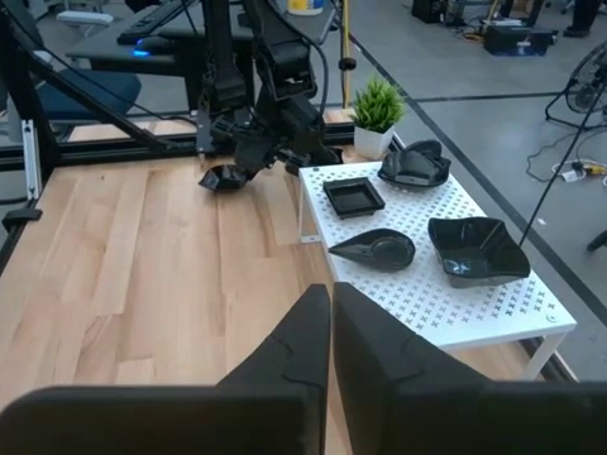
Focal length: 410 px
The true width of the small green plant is 10.3 centimetres.
